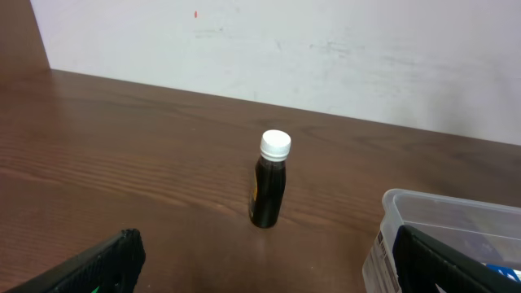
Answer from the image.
Query: In this picture, how far from the camera is the container at (476, 226)? In inches, please. Round it. Digits only.
Result: 10
Query: sideways offset the container at (476, 226) vs gripper
In inches, please. Round it. Digits only. Use signs: + is left.
Result: -8
Query: How far ahead of your fingertips is the dark bottle at (275, 142), counting only the way the gripper faces? In inches, please. Round it. Digits only.
Result: 6
Query: For the next grasp on the dark bottle at (275, 142), shift left or shift right?
Result: right
